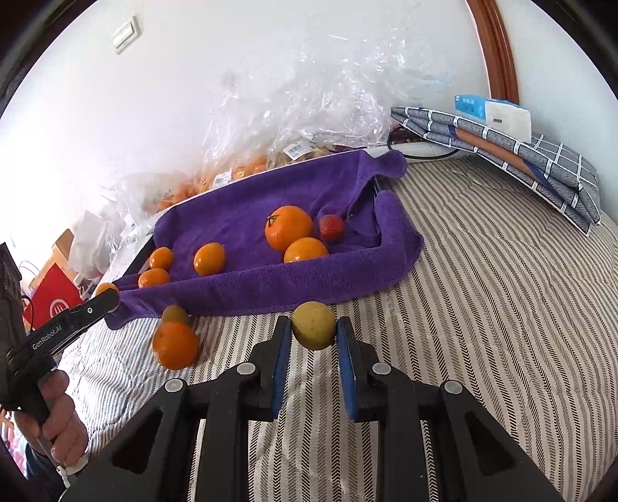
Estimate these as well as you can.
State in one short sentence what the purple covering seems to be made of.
It seems to be made of soft towel fabric.
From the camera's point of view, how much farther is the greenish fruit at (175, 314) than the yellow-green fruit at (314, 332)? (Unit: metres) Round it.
0.07 metres
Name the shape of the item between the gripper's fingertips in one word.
Round
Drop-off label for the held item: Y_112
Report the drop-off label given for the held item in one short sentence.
The drop-off label is Y_112.
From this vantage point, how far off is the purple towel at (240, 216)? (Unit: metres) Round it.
0.31 metres
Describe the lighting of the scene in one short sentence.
The scene is brightly and fairly evenly lit.
